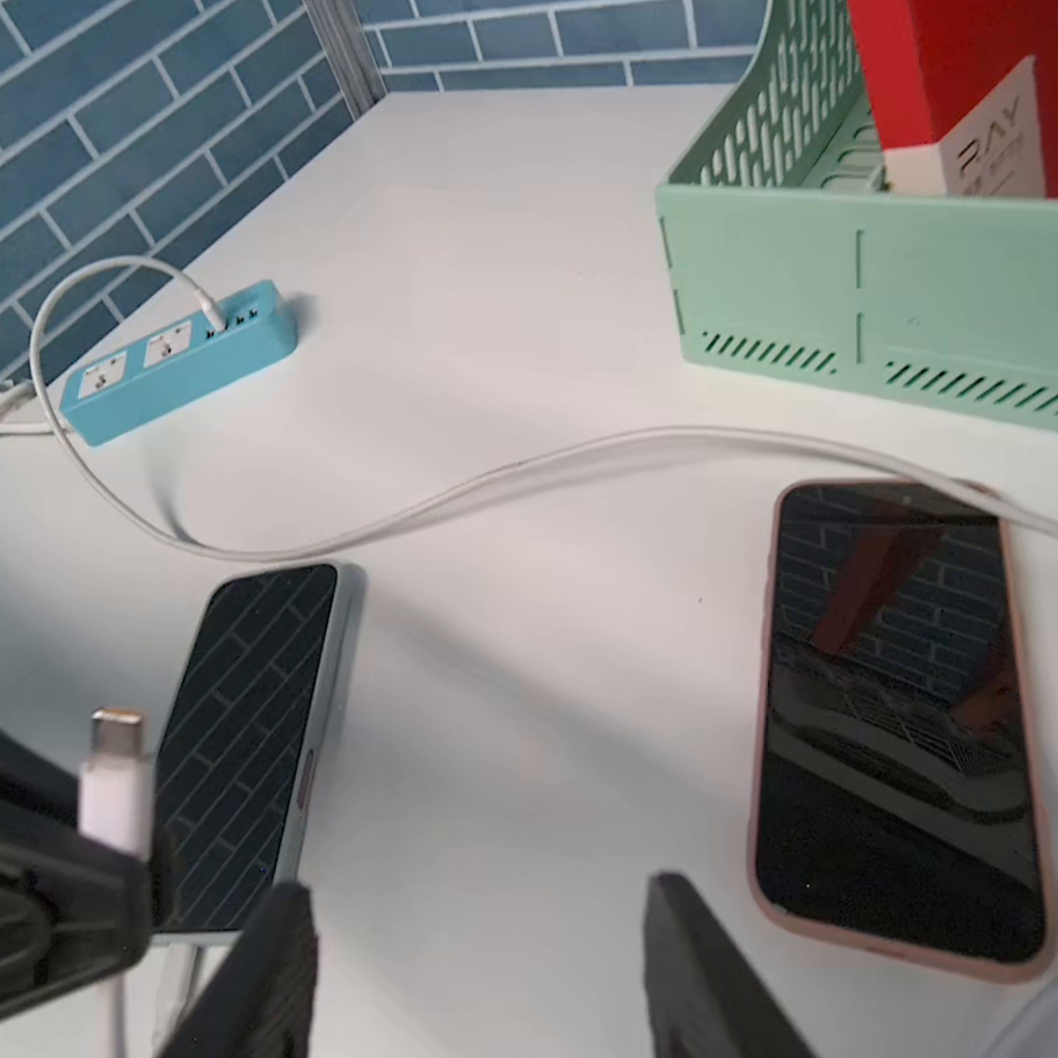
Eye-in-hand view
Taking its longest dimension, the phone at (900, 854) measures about 5.9 inches.
